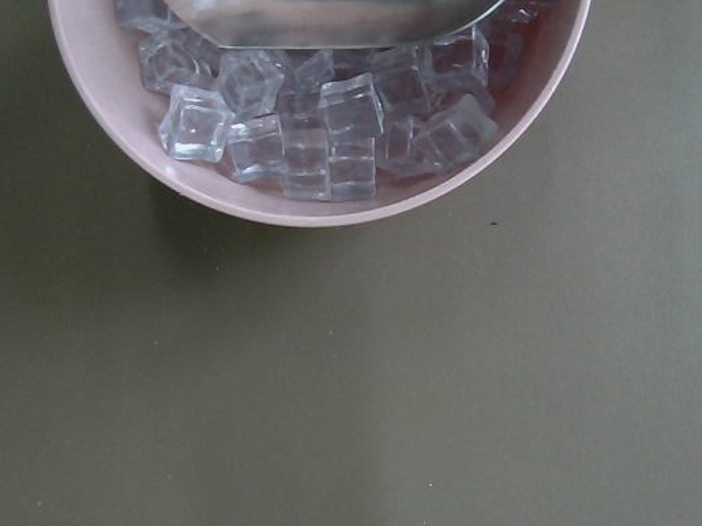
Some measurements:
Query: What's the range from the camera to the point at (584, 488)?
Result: 30.5 centimetres, roughly.
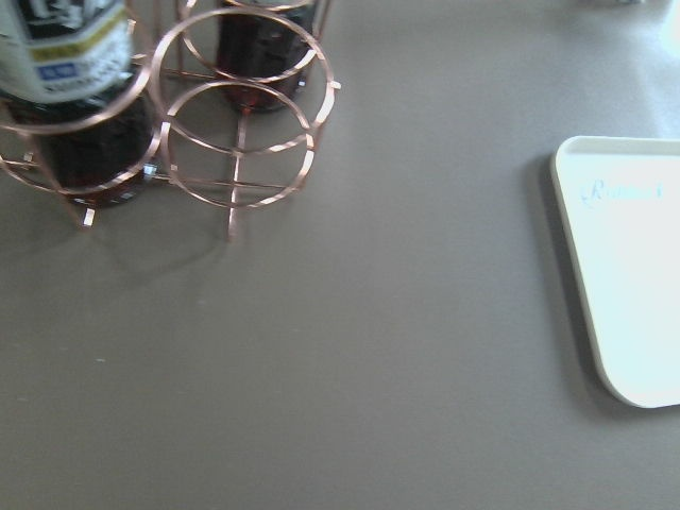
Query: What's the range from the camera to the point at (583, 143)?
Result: 43.0 centimetres, roughly.
